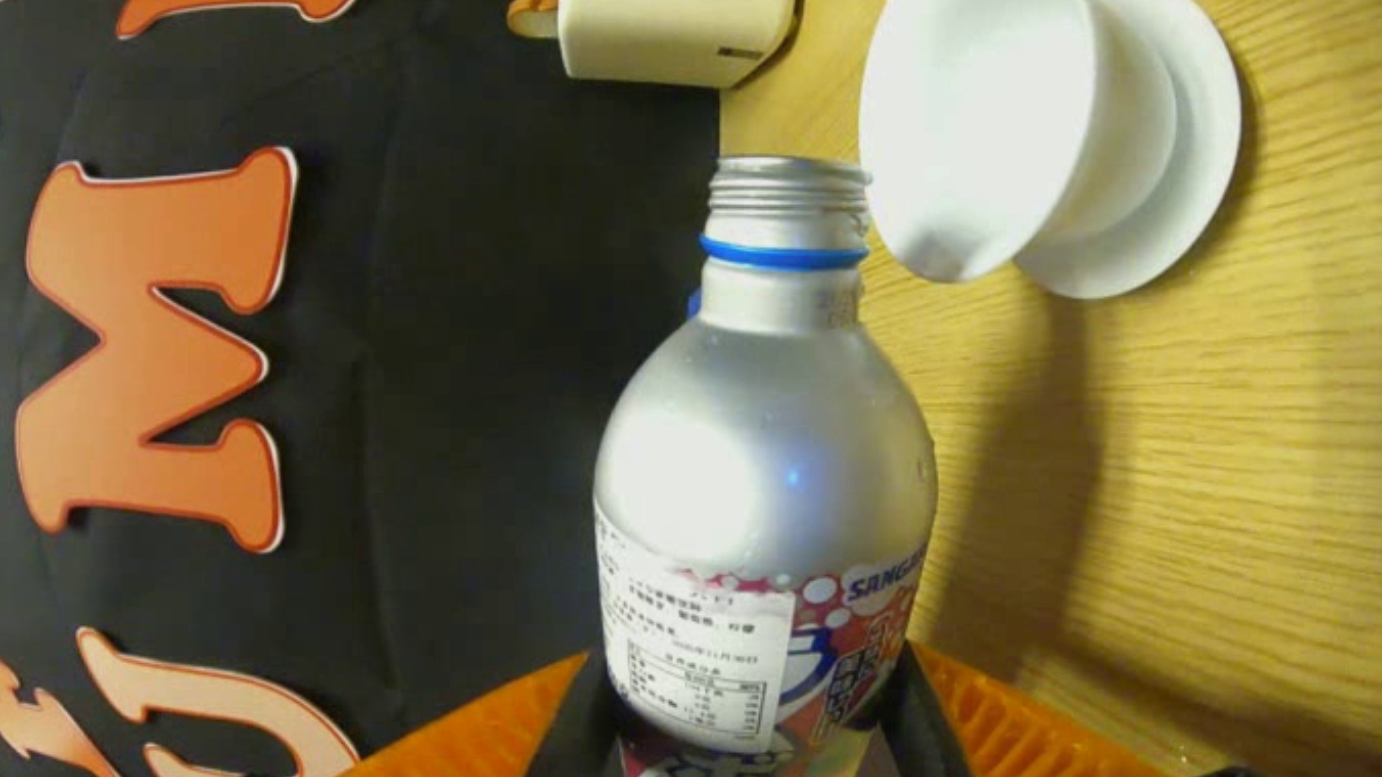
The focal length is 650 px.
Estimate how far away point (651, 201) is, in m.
0.577
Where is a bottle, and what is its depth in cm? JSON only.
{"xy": [767, 452], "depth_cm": 8.8}
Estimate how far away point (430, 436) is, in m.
0.502
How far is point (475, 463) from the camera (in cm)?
51.4
